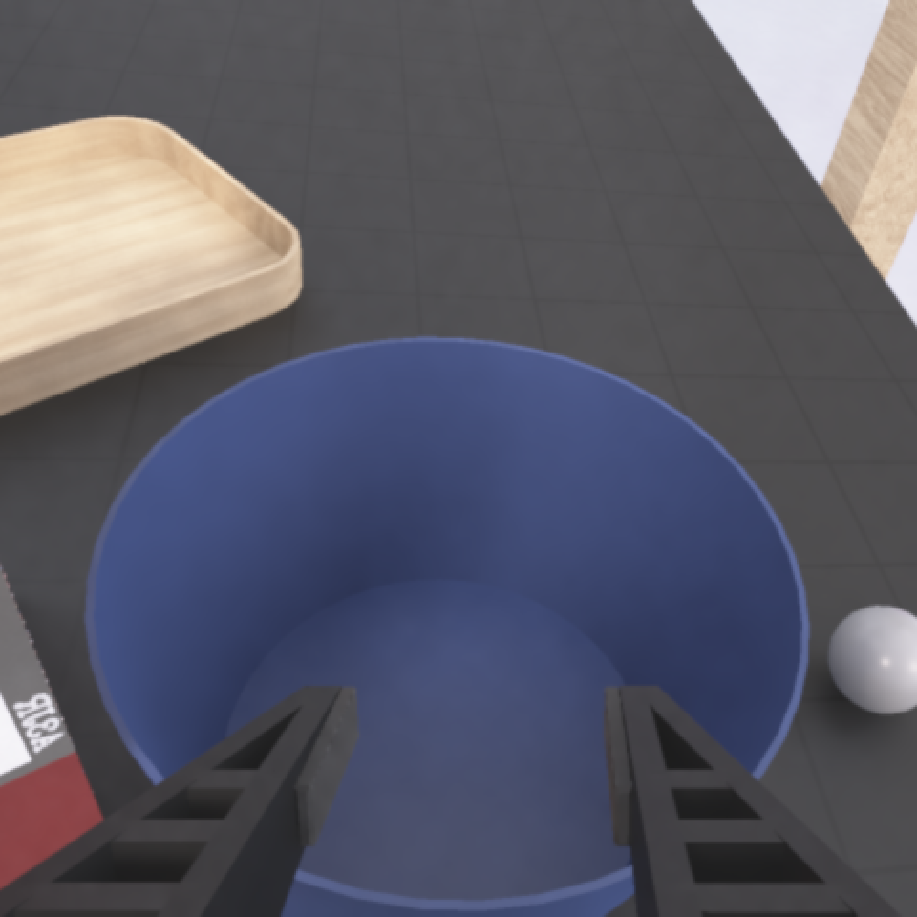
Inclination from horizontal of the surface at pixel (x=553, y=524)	79 degrees
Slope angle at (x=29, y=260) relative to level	0 degrees
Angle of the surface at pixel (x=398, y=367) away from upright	8 degrees
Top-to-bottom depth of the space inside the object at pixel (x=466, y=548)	8 centimetres
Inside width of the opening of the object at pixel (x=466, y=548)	14 centimetres
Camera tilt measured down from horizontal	44 degrees
